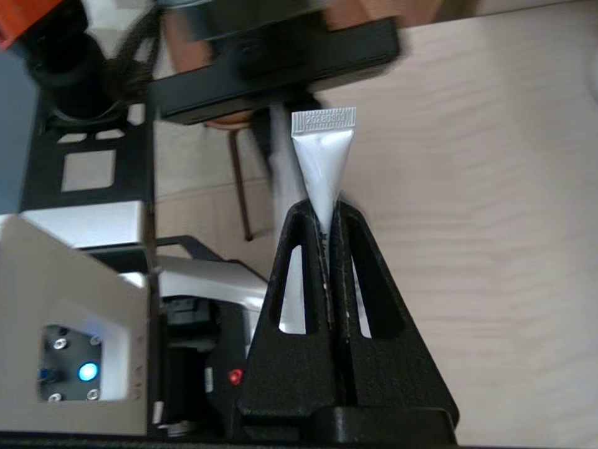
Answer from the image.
Can you tell if the point at [65, 123] is more than 300 mm away from the camera? Return a boolean.

true

How far does the point at [172, 147] lie from the point of view of this shot? Tell me briefly.

Somewhere near 1287 mm.

What distance is the point at [546, 18] from the camera at? Tell me briefly.

Close to 342 mm.

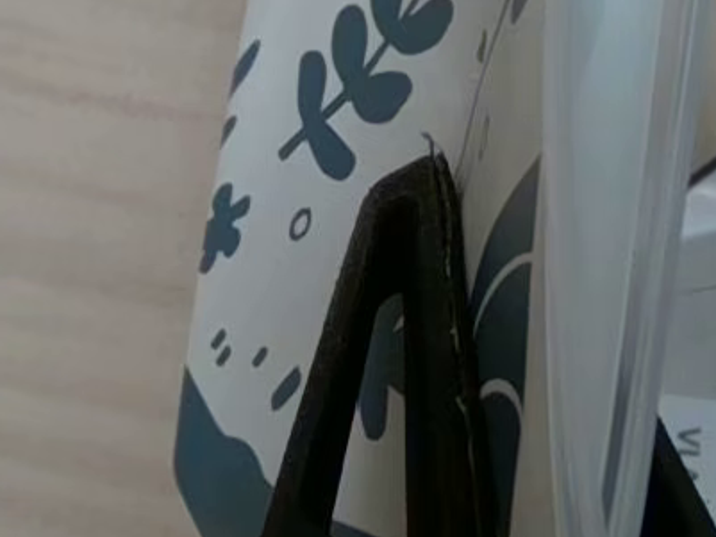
Can you tell if the point at [175, 214] is more than 100 mm away from the camera? Return a boolean.

true

How far does the point at [125, 31] lie from the point of view of this shot? Tell me briefly.

Somewhere near 209 mm.

What distance is the point at [83, 154] from the camera at? Tell me briefly.

Close to 204 mm.

